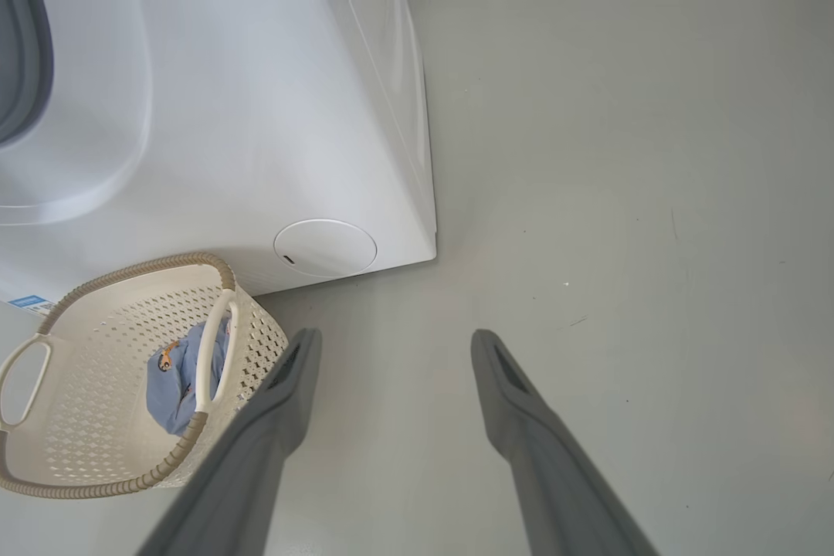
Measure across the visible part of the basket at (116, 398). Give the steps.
Real span ≈ 26.4 cm
Endpoints: (27, 494), (233, 273)
Span in pixels = √((233 - 27)² + (494 - 273)²) = 302 px
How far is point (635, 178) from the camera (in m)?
0.397
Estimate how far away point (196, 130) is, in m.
0.264
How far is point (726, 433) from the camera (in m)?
0.272
